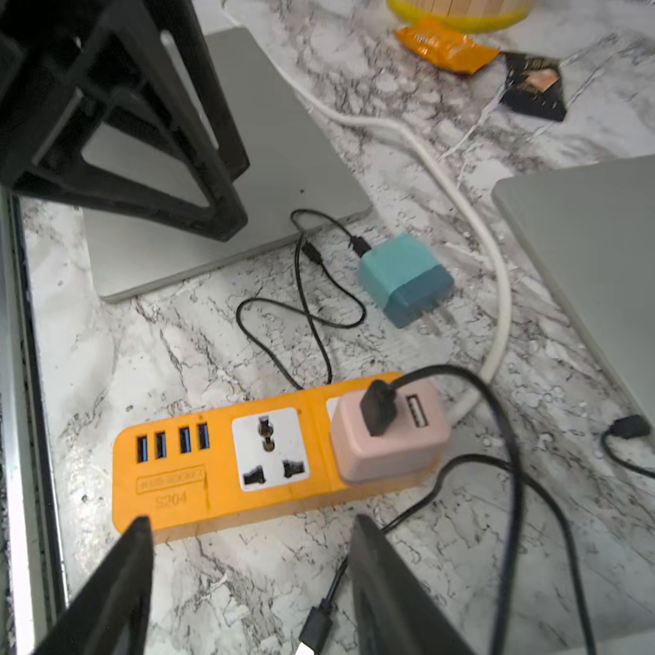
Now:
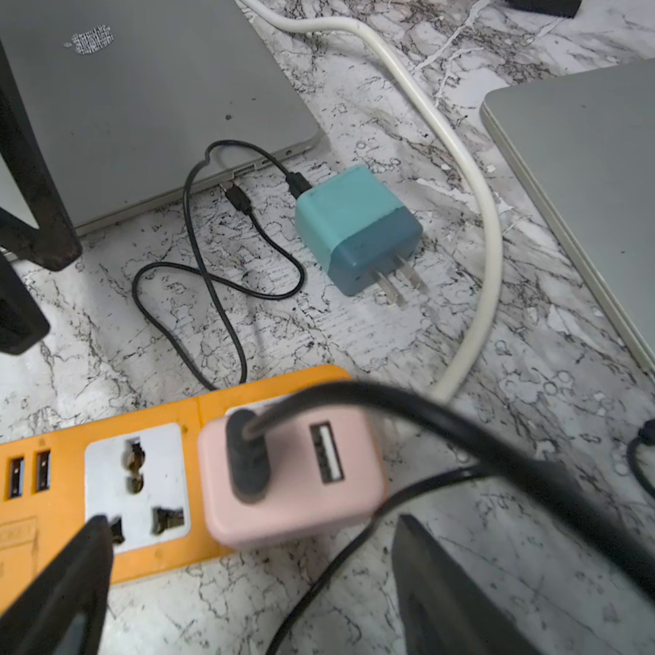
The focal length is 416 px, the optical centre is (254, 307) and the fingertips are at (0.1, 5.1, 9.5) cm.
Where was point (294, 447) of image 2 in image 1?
[397, 407]
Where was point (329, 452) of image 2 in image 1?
[417, 411]
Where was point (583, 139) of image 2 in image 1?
[570, 219]
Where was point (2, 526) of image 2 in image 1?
[181, 470]
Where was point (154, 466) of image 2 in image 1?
[281, 435]
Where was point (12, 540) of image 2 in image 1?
[189, 479]
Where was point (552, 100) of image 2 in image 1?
[551, 190]
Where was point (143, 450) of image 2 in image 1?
[271, 424]
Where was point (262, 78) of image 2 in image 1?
[326, 161]
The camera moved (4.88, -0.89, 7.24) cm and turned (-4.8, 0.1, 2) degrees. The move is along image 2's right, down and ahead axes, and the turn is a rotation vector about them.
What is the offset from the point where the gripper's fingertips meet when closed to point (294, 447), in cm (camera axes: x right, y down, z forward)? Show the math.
Same point in image 1: (397, 407)
Lens distortion: small
With the camera's turn undone = (397, 407) rotated by (4.8, -0.1, -2) degrees = (397, 366)
Parallax in x = 397 − 294 = 103 px
Pixels from centre = 397 − 254 = 143 px
Depth = (focal length × move right − pixels from centre × move ahead) ÷ parallax = (416 × 4.88 − 143 × 7.24) ÷ 103 = (2030.08 − 1035.32) ÷ 103 = 994.76 ÷ 103 = 9.7 cm
Right of the camera ≈ 0.9 cm
Down from the camera ≈ 3.0 cm
Offset = (right, down, depth) − fingertips = (0.9, 3.0, 9.7) − (0.1, 5.1, 9.5) = (0.8, -2.1, 0.2) cm
Would the fingertips close on that exact spot? no
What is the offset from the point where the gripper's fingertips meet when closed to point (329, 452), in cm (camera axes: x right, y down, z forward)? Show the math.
Same point in image 1: (417, 411)
Lens distortion: small
With the camera's turn undone = (417, 411) rotated by (4.8, -0.1, -2) degrees = (416, 369)
Parallax in x = 416 − 329 = 87 px
Pixels from centre = 416 − 254 = 162 px
Depth = (focal length × move right − pixels from centre × move ahead) ÷ parallax = (416 × 4.88 − 162 × 7.24) ÷ 87 = (2030.08 − 1172.88) ÷ 87 = 857.2 ÷ 87 = 9.9 cm
Right of the camera ≈ 1.8 cm
Down from the camera ≈ 3.2 cm
Offset = (right, down, depth) − fingertips = (1.8, 3.2, 9.9) − (0.1, 5.1, 9.5) = (1.7, -1.9, 0.4) cm
Would the fingertips close on that exact spot? maybe
